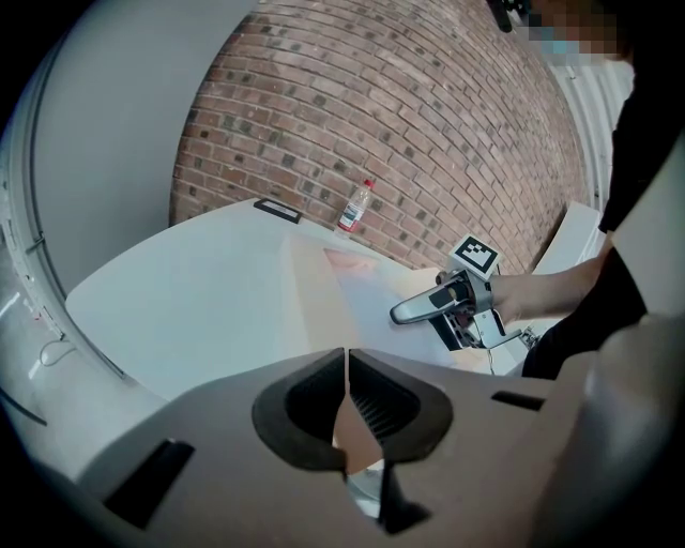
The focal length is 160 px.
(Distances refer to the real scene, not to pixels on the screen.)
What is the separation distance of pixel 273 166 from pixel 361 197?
334 millimetres

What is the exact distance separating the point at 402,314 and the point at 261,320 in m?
0.185

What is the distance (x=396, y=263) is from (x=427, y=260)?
182 mm

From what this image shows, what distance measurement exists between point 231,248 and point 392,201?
0.566 meters

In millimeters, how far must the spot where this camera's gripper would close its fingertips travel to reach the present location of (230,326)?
147

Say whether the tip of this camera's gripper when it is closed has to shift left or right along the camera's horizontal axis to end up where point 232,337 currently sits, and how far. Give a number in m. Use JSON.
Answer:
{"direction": "left", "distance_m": 0.131}

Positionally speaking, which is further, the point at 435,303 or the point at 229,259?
the point at 229,259

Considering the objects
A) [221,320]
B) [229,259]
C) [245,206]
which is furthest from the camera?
[245,206]

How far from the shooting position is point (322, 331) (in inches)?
5.63

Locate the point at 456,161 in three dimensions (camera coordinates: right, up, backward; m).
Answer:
(0.457, 0.459, -0.512)

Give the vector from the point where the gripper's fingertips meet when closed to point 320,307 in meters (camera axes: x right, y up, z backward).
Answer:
(-0.034, 0.017, -0.051)

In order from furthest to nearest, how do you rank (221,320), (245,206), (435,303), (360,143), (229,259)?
(360,143) → (245,206) → (229,259) → (435,303) → (221,320)

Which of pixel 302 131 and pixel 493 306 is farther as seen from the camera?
pixel 302 131

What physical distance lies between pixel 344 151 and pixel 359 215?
0.236m

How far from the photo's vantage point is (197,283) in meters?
0.170

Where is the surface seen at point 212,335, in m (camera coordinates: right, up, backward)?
(-0.142, -0.068, -0.137)

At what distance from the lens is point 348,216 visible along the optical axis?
54.8cm

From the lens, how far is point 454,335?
0.202m

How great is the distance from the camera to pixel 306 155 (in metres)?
0.482

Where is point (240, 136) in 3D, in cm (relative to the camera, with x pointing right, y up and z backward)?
(-37.2, 48.0, -40.9)

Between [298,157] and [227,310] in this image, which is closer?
[227,310]

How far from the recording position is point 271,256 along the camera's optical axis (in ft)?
0.993

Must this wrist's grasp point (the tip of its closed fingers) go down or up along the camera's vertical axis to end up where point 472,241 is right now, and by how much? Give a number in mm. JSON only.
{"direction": "up", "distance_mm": 100}

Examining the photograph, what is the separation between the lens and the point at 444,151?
19.37 inches

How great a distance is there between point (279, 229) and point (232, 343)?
13.24 inches

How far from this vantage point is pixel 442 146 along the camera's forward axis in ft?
1.577

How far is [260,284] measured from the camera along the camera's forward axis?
23.4cm
